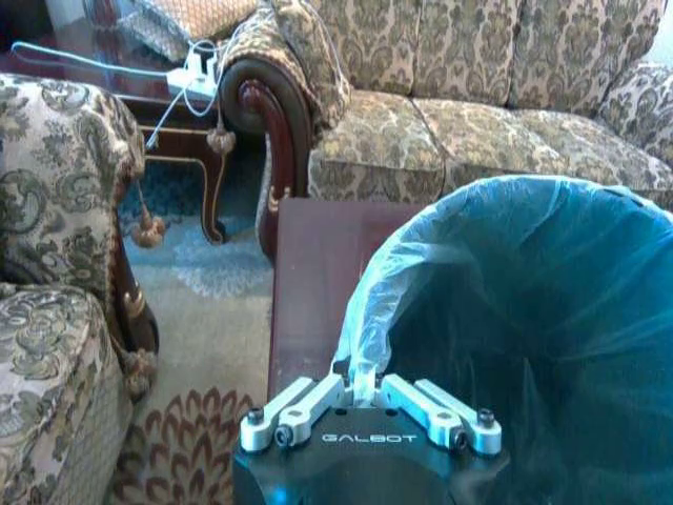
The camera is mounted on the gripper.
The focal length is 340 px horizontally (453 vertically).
Need to know the nearer one: point <294, 440> or the trash bin at pixel <525, 317>.
The nearer one is point <294, 440>.

How far off is point <224, 137> from whoever took this picture (cm)?
Maybe 120.4 cm.

Camera distance of point <264, 55> (cm)?
Depth: 110.5 cm.

